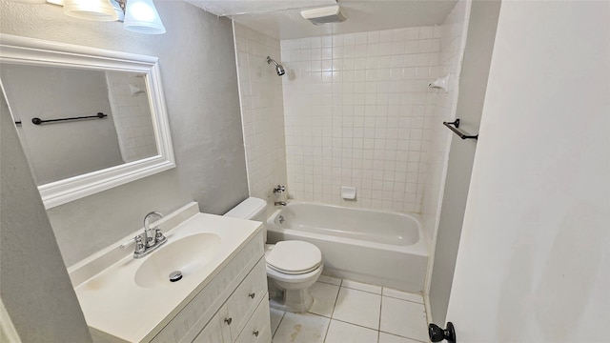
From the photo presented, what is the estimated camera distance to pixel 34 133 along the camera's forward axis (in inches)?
34.2

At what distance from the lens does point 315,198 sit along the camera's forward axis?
2.88 m

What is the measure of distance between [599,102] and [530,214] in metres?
0.17

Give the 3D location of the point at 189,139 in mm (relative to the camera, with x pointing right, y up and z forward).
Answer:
(-690, 190, 1519)

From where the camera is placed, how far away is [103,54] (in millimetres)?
1027

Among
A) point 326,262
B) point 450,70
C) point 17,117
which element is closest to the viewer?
point 17,117

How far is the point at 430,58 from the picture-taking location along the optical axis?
2.15m

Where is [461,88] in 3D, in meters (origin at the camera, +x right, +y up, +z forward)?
(0.83, 0.44, 1.35)

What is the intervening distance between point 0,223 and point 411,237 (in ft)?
8.54

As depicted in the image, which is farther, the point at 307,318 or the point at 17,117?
the point at 307,318

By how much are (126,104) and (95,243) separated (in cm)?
62

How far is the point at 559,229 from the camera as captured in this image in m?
0.29

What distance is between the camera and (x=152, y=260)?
1189 mm

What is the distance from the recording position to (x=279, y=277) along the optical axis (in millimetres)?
1756

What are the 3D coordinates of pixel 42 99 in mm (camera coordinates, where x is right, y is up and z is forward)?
(-910, 249, 884)

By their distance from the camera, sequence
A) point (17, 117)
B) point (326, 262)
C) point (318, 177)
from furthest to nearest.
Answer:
point (318, 177), point (326, 262), point (17, 117)

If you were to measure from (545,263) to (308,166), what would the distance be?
2.51 meters

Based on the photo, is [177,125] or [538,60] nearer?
[538,60]

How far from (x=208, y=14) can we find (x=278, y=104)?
1068mm

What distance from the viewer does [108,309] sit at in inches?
34.2

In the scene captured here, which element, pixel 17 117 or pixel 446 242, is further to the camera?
pixel 446 242

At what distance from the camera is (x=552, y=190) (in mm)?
305

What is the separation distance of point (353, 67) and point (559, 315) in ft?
7.85
